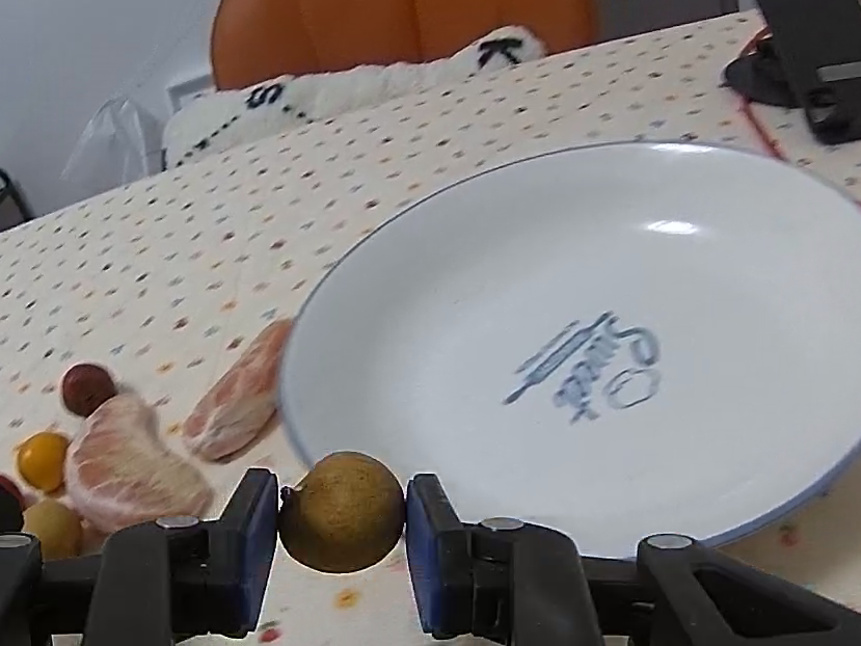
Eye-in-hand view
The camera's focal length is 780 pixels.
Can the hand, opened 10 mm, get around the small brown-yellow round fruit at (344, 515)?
No

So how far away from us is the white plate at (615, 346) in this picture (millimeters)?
About 266 mm

